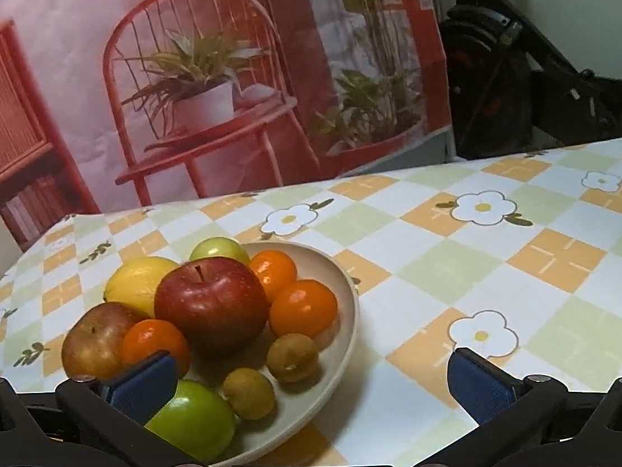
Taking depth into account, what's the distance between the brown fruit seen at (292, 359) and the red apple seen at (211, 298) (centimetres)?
5.7 cm
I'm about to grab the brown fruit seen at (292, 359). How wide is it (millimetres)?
28 mm
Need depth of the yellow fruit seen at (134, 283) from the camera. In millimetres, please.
272 mm
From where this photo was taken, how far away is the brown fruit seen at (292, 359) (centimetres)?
21.9 cm
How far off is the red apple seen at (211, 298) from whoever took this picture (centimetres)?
23.2 cm
